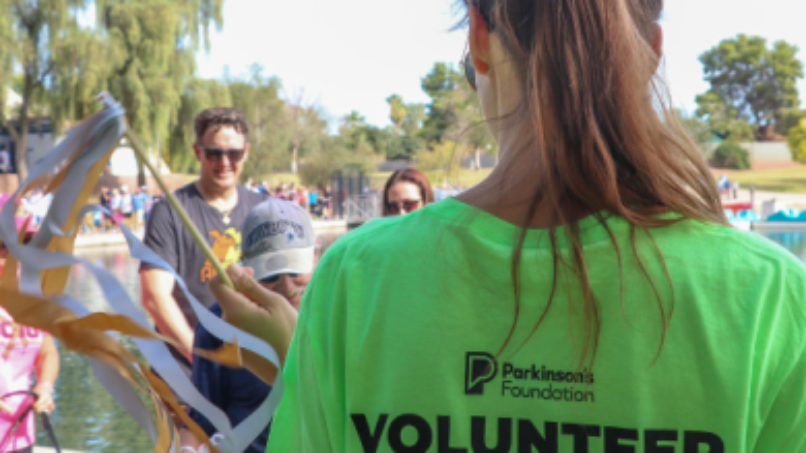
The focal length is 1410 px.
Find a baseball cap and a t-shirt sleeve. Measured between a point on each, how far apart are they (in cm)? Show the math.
Baseball cap: pixel (277, 238), depth ≈ 224.8 cm
T-shirt sleeve: pixel (311, 437), depth ≈ 131.6 cm
Difference in the image plane ≈ 25.2 cm
Depth difference = 224.8 - 131.6 = 93.2 cm
Straight-line distance = √(difference in the image plane² + depth difference²) = √(25.2² + 93.2²) = 96.5 cm
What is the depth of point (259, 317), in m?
1.421
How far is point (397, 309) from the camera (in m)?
1.277
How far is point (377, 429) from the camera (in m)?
1.278
